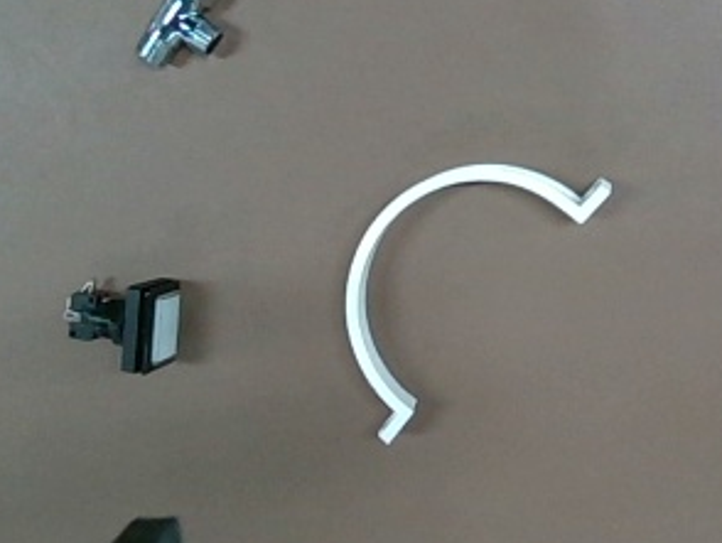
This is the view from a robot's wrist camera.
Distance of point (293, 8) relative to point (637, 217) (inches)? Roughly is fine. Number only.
9
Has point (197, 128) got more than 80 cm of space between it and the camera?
nope
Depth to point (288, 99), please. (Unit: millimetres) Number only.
567
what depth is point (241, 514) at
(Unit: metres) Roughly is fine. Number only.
0.62
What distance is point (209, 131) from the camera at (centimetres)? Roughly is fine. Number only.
58
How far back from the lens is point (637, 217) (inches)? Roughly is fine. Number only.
21
